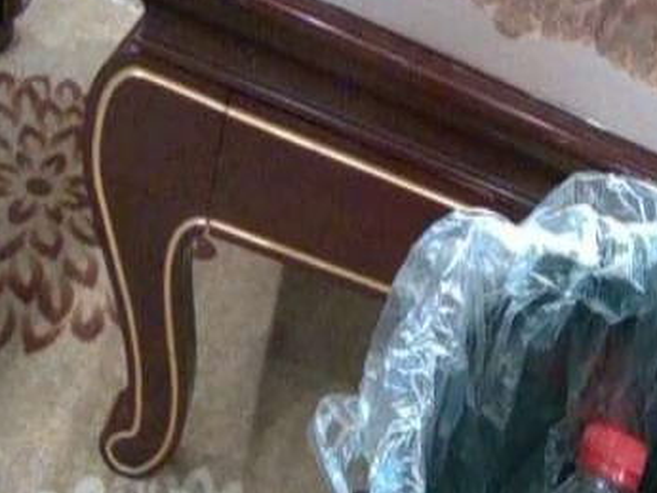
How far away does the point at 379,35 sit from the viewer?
496mm

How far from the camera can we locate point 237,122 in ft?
1.832

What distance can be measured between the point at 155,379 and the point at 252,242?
187 mm

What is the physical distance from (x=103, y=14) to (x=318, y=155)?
1.091m

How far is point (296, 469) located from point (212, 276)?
311 mm

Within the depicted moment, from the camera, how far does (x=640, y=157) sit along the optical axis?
513 millimetres

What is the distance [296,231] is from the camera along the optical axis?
59.9 centimetres

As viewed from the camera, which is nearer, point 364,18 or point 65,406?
point 364,18

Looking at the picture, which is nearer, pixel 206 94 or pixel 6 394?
pixel 206 94

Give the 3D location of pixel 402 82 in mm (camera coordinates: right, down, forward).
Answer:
(61, -101, 511)

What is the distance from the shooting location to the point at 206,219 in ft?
1.976

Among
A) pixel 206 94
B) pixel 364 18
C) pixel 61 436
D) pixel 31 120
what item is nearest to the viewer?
pixel 364 18

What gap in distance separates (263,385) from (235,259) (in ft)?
0.720

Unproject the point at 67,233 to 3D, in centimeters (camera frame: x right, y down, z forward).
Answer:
(-41.3, -1.5, 101.3)

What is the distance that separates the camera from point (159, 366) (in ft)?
2.260

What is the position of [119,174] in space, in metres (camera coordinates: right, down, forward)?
(-0.194, -0.050, 0.592)

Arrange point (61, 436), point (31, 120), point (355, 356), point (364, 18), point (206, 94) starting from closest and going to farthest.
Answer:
point (364, 18), point (206, 94), point (61, 436), point (355, 356), point (31, 120)

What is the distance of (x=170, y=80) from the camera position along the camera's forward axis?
1.801ft

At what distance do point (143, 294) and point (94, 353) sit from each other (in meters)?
0.280

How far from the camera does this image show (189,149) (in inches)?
22.58

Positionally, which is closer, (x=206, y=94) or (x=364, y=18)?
(x=364, y=18)

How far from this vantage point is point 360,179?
0.571 metres

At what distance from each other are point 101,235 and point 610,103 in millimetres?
494
